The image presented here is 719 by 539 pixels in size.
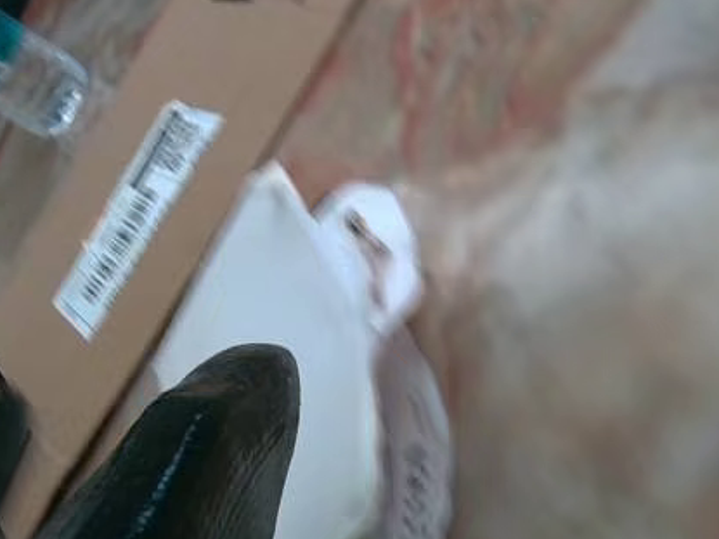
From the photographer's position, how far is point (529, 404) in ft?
0.467

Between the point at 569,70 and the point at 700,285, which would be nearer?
the point at 700,285

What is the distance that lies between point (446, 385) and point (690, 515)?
0.061 meters

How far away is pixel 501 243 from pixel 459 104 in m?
0.053

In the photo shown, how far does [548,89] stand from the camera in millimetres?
180

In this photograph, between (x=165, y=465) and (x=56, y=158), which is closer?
(x=165, y=465)

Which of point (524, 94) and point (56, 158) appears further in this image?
point (56, 158)

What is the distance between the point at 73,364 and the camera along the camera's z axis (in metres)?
0.277

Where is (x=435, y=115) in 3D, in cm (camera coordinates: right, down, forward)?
(2.2, -4.5, 20.7)

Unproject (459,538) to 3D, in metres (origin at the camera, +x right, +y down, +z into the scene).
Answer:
(0.021, 0.055, 0.140)

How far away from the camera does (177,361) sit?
0.202 m

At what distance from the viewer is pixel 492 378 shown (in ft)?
0.496

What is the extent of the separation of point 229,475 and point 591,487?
80 millimetres

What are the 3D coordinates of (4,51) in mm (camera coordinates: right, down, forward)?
(-200, -123, 427)

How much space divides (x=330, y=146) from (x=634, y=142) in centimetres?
11.0

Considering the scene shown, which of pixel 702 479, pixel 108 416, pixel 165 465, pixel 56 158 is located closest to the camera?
pixel 165 465

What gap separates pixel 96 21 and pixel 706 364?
0.474 metres

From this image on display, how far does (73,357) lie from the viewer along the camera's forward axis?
27.9 centimetres

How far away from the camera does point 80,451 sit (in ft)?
0.831

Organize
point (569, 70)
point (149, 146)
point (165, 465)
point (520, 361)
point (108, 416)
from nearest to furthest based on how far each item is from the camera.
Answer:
point (165, 465)
point (520, 361)
point (569, 70)
point (108, 416)
point (149, 146)

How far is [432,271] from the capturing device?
0.588ft

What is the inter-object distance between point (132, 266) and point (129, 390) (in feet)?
0.164

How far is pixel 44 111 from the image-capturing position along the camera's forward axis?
17.73 inches
